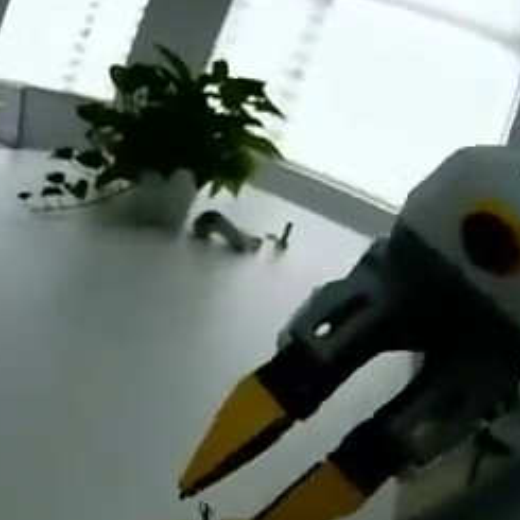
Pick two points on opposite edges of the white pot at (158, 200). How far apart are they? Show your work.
Actual size ≈ 13.2 cm
Edges: (129, 191), (192, 203)
Apparent size = √((192 − 129)² + (203 − 191)²) = 64 px
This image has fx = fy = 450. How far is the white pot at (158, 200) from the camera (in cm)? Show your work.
Distance = focal length × actual size / apparent size = 450 × 13.2 / 64 = 92.8 cm
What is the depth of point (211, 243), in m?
0.916
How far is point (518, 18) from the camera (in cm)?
157.1
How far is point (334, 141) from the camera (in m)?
2.330
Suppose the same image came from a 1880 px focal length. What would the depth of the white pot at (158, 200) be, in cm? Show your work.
Distance = focal length × actual size / apparent size = 1880 × 13.2 / 64 = 387.8 cm
